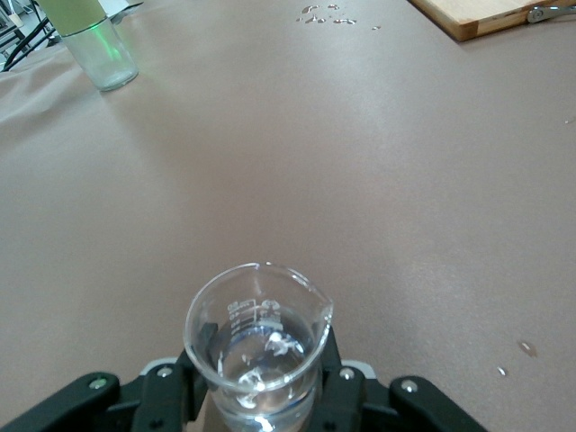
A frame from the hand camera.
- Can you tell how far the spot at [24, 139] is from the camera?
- It's about 48.0 cm away.
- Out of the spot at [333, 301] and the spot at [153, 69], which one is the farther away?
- The spot at [153, 69], it's more distant.
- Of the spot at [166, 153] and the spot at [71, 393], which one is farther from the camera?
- The spot at [166, 153] lies farther out.
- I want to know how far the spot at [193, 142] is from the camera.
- Somewhere near 34.2 cm.
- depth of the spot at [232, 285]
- Somewhere near 17.2 cm.
